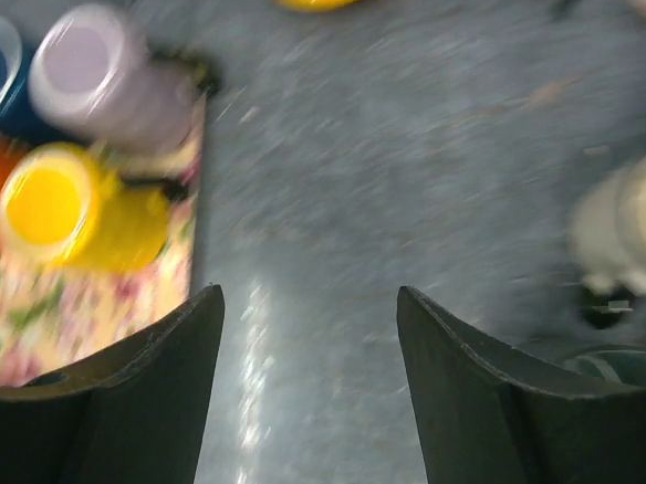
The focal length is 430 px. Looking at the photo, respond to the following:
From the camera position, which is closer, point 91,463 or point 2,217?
point 91,463

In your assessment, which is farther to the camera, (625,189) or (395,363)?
(395,363)

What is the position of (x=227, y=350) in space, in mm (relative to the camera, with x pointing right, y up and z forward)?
(-76, -86, 341)

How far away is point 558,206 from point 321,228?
172mm

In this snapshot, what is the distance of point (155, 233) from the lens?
343 mm

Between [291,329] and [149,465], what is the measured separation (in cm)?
25.2

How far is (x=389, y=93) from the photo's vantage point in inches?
13.45

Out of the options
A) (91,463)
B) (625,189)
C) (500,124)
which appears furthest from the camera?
(500,124)

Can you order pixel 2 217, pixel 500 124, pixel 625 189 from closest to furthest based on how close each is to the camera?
1. pixel 625 189
2. pixel 2 217
3. pixel 500 124

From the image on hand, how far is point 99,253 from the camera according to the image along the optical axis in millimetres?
297

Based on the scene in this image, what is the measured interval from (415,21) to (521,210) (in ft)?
0.57

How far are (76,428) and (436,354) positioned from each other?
7.6 centimetres

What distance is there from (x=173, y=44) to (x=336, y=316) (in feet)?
0.93

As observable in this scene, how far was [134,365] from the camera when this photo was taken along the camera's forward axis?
0.267 ft

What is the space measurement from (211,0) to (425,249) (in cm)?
29.0

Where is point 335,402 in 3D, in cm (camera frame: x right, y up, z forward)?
(0.9, -11.9, 32.1)

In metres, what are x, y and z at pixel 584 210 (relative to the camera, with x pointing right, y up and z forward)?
(0.176, 0.021, 0.291)

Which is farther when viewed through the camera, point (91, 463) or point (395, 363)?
point (395, 363)

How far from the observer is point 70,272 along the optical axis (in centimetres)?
36.8

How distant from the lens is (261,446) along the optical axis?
32.7 cm

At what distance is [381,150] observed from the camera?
0.34 metres

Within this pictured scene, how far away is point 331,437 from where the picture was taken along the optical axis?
12.54 inches

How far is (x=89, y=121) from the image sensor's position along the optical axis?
29.0 centimetres
